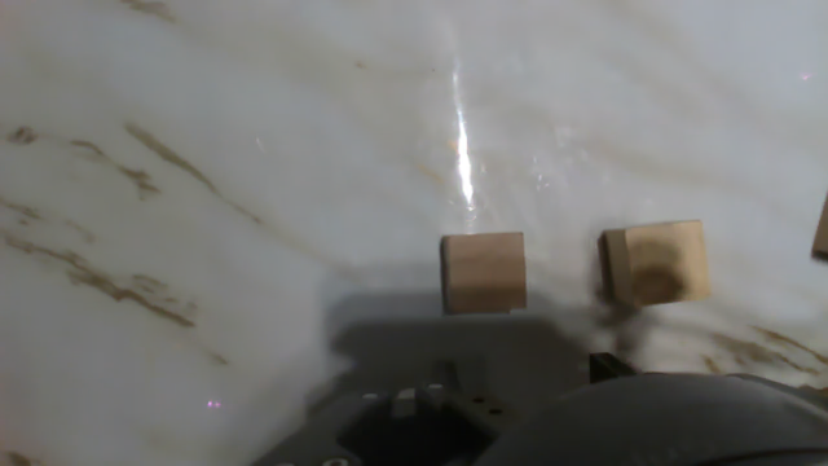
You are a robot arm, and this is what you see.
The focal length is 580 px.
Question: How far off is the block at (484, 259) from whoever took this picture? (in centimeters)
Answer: 22.2 centimeters

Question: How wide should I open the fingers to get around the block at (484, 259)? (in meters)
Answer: 0.032 meters

